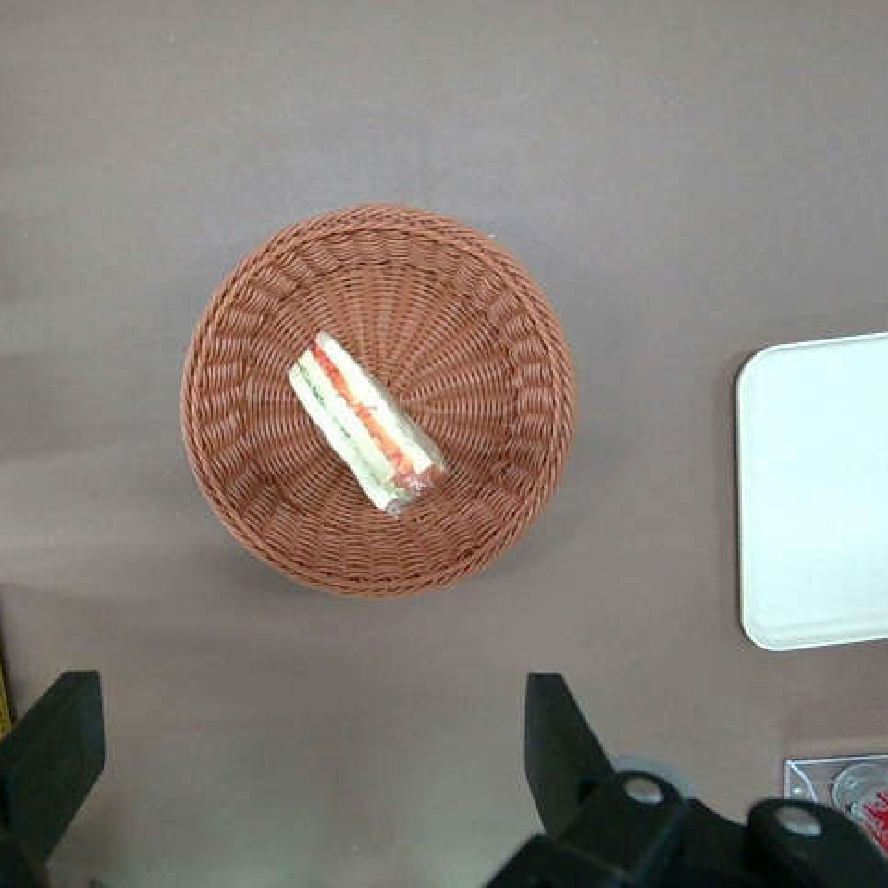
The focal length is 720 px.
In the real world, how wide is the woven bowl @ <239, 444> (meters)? About 0.292 meters across.
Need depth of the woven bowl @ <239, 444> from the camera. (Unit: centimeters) Approximately 57.3 centimeters.
